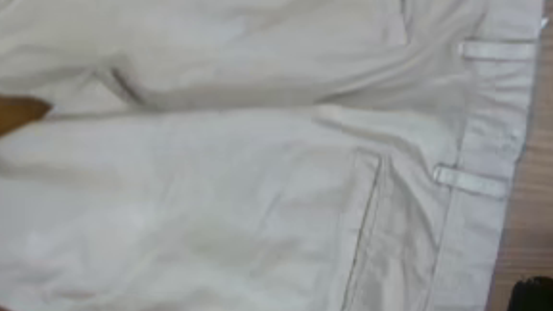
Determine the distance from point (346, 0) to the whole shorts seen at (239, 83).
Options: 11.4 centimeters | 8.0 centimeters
11.4 centimeters
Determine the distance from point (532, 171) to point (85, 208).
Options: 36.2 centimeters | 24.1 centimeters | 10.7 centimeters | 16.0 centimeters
36.2 centimeters
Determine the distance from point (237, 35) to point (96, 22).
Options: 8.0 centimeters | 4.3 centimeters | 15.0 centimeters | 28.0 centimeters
15.0 centimeters
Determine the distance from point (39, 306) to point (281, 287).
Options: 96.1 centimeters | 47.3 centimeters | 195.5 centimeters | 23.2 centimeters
23.2 centimeters
